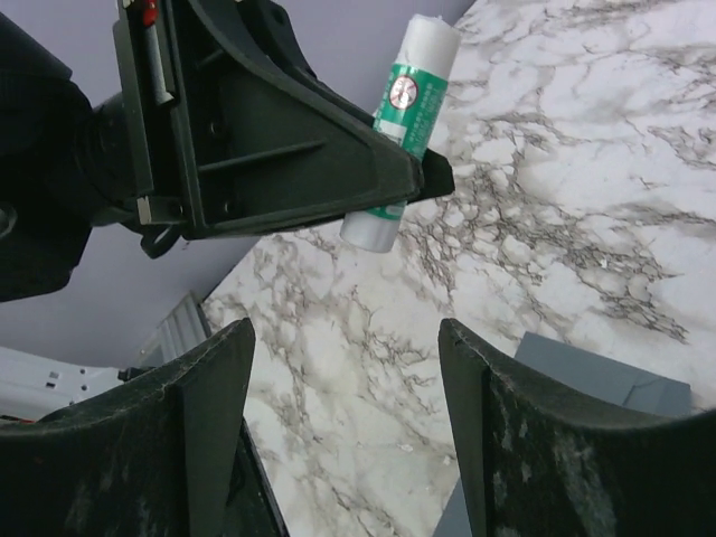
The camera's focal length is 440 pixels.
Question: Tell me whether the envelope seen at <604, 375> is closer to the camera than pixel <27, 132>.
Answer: no

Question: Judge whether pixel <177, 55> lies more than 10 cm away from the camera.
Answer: yes

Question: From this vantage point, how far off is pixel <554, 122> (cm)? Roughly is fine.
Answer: 50 cm

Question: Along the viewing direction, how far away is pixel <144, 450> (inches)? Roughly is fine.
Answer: 3 in

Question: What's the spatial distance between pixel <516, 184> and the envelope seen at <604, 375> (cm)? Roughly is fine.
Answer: 23 cm

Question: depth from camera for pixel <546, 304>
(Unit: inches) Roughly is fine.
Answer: 16 in

